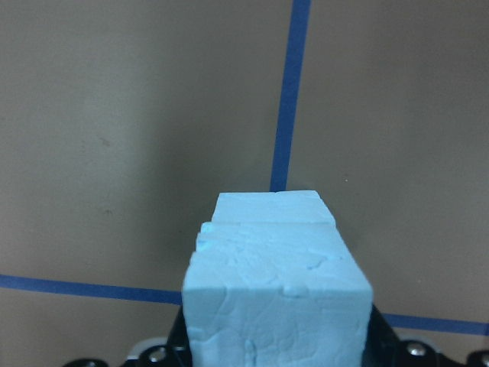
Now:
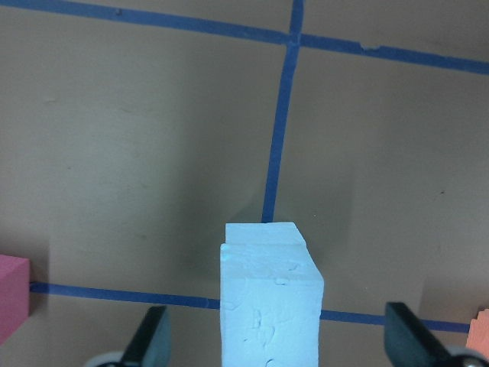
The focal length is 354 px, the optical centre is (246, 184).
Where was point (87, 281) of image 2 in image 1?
[38, 271]
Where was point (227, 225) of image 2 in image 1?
[221, 195]
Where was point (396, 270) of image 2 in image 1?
[462, 257]
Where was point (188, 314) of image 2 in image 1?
[173, 315]
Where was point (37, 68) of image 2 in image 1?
out of view
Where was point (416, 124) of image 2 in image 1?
out of view
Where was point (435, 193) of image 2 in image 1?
out of view
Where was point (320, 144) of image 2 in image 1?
[356, 72]
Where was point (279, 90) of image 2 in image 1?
out of view
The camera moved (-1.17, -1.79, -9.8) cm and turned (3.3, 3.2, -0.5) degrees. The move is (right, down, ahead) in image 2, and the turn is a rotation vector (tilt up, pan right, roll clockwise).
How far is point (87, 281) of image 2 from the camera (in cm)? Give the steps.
In image 1: (38, 271)
Lens distortion: small
With the camera's turn undone = (38, 271) rotated by (-3.3, -3.2, 0.5) degrees = (6, 295)
Shift in x = 6 − 87 = -81 px
Pixels from centre = 6 − 246 = -240 px
Depth = (focal length × move right − pixels from centre × move ahead) ÷ shift = (354 × (-1.17) − (-240) × (-9.8)) ÷ (-81) = (-414.18 − 2352) ÷ (-81) = -2766.18 ÷ (-81) = 34.2 cm
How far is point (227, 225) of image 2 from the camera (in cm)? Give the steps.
In image 1: (221, 195)
Lens distortion: small
With the camera's turn undone = (221, 195) rotated by (-3.3, -3.2, 0.5) degrees = (201, 215)
Shift in x = 201 − 227 = -26 px
Pixels from centre = 201 − 246 = -45 px
Depth = (focal length × move right − pixels from centre × move ahead) ÷ shift = (354 × (-1.17) − (-45) × (-9.8)) ÷ (-26) = (-414.18 − 441) ÷ (-26) = -855.18 ÷ (-26) = 32.9 cm
